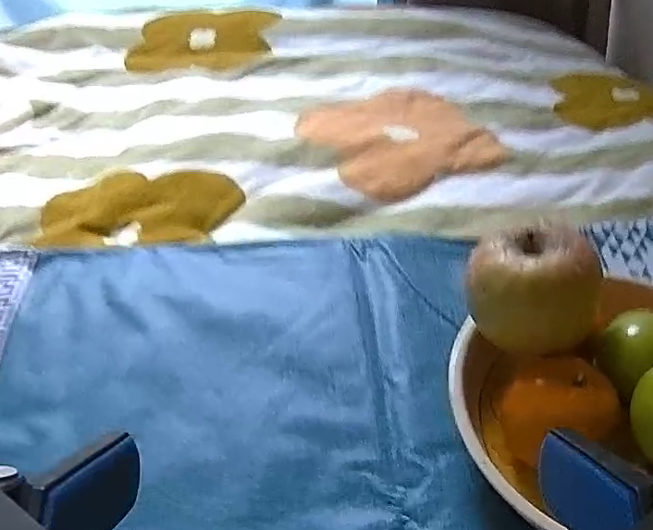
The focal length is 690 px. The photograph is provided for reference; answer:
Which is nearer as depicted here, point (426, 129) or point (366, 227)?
point (366, 227)

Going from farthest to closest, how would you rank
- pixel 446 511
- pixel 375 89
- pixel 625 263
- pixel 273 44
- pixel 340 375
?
pixel 273 44, pixel 375 89, pixel 625 263, pixel 340 375, pixel 446 511

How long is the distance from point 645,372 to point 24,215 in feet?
2.510

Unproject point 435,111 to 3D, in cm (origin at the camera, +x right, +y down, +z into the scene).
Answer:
(16.6, -23.6, 103.5)

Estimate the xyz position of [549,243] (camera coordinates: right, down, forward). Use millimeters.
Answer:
(114, -11, 340)

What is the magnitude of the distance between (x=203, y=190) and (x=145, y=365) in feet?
1.614

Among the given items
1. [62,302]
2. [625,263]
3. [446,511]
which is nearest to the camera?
[446,511]

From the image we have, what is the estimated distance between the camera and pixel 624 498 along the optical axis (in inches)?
3.97

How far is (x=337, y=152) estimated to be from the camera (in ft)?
3.070

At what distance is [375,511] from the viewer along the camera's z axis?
1.045 feet

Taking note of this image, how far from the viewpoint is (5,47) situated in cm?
119.4

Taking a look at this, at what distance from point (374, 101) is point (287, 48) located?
0.237 metres

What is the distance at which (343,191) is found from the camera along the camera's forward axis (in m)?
0.873

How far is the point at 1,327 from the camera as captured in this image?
0.409m

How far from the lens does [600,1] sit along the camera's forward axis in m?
1.447

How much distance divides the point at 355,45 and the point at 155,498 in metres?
1.020

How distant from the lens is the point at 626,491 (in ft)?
0.334

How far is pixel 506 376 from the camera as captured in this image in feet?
1.147

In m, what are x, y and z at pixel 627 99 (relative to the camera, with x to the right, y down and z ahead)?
(0.509, -0.283, 1.069)

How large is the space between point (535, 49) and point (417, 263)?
0.952 m

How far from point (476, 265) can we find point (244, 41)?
97.8 centimetres

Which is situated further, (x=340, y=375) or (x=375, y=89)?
(x=375, y=89)

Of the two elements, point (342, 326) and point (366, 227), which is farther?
point (366, 227)
